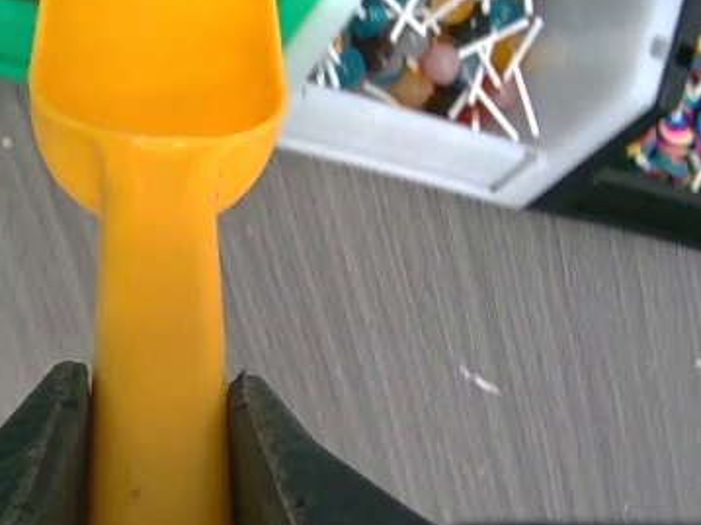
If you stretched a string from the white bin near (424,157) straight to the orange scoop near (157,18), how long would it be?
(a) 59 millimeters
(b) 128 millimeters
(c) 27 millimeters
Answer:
b
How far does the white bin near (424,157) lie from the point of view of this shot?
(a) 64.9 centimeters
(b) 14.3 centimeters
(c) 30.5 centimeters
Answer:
c
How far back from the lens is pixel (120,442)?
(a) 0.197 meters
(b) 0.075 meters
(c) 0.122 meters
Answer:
c
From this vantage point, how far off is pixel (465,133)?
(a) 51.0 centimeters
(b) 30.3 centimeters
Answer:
b
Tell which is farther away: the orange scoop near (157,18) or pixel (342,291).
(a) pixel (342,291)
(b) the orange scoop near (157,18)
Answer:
a
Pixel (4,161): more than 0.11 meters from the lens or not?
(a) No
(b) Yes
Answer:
b
